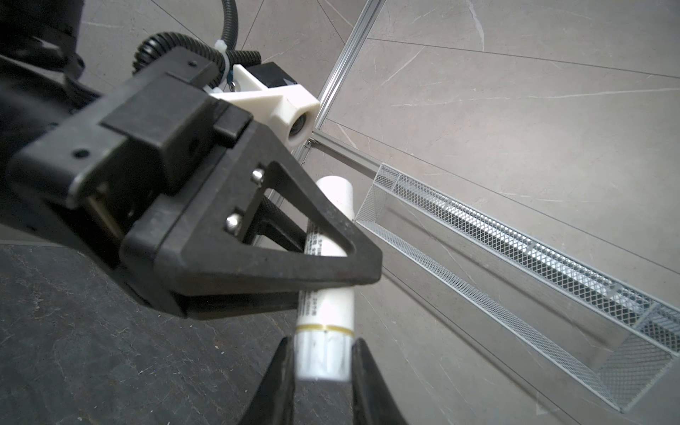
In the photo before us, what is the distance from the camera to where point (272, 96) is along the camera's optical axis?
0.139 metres

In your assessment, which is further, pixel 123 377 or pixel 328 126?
pixel 328 126

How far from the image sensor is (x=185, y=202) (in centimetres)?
7.5

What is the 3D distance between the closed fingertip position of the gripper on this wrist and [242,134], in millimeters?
86

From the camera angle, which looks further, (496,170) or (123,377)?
(496,170)

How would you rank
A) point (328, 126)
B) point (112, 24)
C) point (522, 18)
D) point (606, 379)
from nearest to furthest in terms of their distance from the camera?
point (606, 379)
point (112, 24)
point (522, 18)
point (328, 126)

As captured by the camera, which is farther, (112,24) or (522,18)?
(522,18)

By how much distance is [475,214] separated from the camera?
1.536 ft

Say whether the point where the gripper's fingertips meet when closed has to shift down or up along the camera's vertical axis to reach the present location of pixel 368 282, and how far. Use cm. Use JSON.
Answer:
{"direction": "up", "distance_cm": 2.3}

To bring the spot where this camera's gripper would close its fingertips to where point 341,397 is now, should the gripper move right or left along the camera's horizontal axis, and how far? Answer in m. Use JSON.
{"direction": "right", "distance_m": 0.034}

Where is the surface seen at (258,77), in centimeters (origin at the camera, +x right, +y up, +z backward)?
(-4.1, 7.8, -14.5)

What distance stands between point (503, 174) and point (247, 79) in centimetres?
53.0

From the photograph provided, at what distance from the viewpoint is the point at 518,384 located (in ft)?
1.368

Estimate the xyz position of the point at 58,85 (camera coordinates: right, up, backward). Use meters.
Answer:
(-0.107, 0.049, -0.096)

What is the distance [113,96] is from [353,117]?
714 mm

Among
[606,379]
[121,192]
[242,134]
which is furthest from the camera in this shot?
[606,379]

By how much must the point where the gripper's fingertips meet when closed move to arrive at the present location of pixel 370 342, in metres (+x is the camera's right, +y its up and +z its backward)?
(0.110, -0.238, -0.471)

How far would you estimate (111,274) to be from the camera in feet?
0.280

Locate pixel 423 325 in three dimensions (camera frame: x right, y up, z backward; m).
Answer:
(0.213, -0.228, -0.513)

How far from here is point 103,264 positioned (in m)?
0.078

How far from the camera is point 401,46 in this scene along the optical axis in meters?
0.672

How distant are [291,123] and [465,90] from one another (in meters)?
0.574

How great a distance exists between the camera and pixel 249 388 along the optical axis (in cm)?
38.0

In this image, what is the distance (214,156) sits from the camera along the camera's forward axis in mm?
86

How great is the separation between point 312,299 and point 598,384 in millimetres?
470

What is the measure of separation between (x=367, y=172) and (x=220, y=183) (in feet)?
2.000

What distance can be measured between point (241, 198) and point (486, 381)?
0.569 metres
